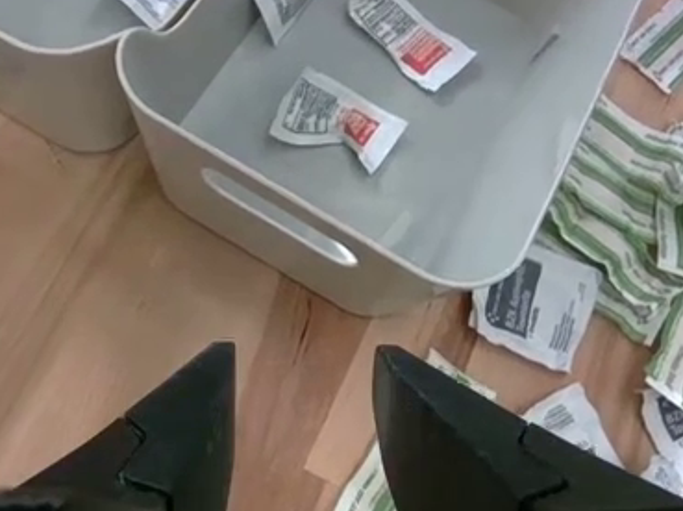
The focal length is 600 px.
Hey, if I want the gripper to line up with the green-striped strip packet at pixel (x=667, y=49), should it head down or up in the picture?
up

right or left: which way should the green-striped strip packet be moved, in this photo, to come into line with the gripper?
left

